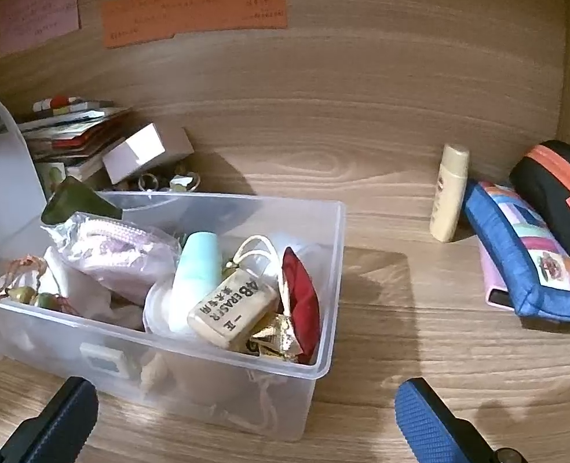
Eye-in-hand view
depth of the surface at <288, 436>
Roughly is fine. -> 18 cm
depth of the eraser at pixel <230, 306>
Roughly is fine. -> 16 cm
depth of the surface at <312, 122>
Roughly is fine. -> 37 cm
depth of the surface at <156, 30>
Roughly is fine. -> 33 cm
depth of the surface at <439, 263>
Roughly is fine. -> 33 cm
